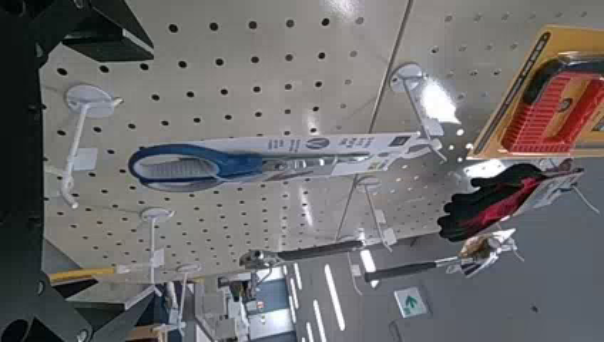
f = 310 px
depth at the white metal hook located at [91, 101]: 25 cm
